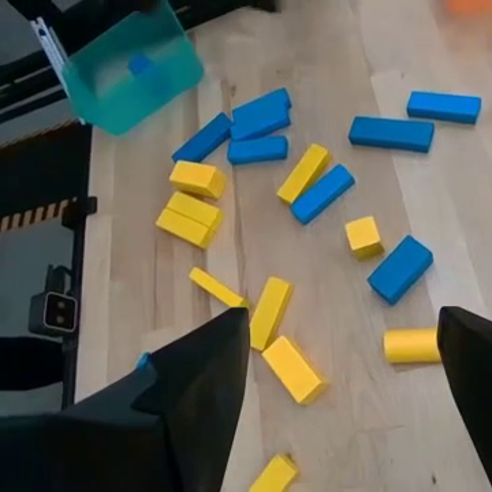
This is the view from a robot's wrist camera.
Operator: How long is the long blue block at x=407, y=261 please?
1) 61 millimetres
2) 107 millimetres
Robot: 1
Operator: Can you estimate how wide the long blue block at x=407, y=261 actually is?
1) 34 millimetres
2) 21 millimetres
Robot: 1
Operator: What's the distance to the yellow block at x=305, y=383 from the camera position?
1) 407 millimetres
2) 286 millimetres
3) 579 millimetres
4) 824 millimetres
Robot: 1
